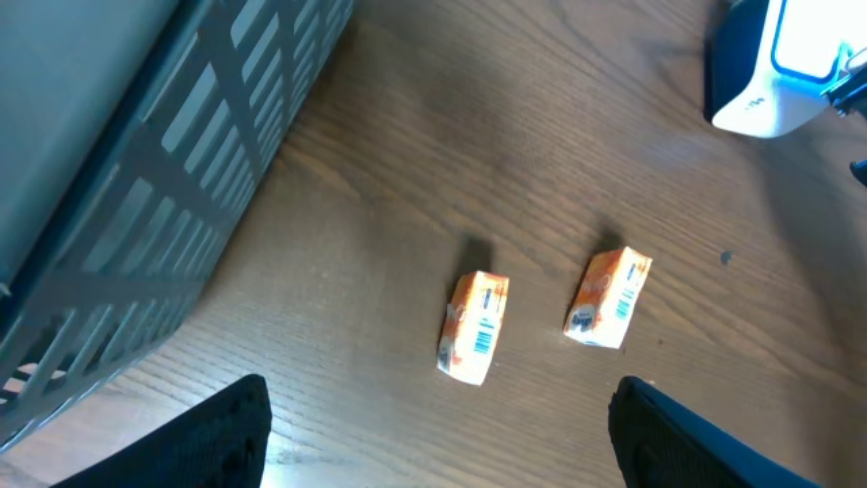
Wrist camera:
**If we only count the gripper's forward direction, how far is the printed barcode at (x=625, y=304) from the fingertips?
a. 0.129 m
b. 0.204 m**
b

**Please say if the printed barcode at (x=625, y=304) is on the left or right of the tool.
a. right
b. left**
a

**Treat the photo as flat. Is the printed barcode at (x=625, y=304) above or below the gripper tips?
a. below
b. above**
b

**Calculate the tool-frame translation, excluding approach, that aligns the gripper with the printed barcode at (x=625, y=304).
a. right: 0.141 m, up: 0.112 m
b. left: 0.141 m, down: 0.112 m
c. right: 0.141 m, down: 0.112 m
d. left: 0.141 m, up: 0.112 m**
c

